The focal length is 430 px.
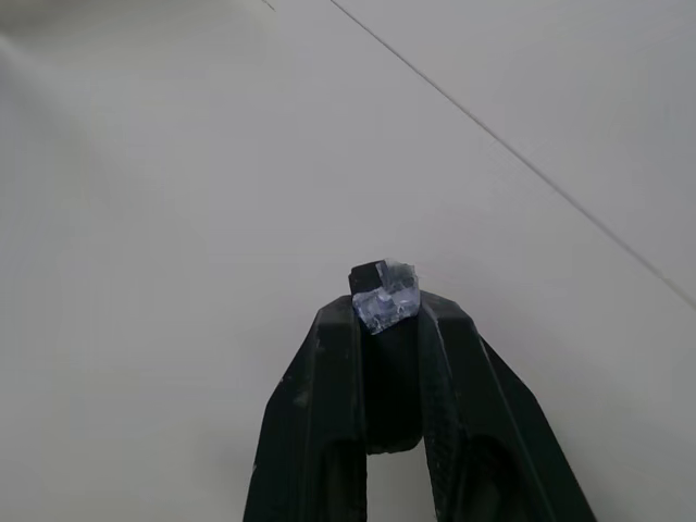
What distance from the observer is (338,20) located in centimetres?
20.7

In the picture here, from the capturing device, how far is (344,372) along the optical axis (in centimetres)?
6.7

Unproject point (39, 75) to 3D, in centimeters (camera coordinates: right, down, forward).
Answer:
(-12.6, -7.7, 17.7)

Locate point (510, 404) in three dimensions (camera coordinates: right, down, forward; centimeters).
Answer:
(2.5, 2.2, 6.4)

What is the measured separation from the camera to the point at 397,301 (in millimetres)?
85

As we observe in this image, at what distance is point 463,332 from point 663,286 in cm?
14.0

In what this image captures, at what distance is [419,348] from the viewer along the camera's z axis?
82mm

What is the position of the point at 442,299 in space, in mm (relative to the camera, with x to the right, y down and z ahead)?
(20, 8, 87)

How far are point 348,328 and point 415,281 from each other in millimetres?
21

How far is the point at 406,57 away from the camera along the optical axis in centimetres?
20.2

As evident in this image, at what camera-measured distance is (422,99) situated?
19.3cm

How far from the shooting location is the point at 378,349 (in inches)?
3.25

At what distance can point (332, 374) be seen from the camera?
0.07m

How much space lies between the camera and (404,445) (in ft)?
0.27

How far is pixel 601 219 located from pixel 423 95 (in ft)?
0.30
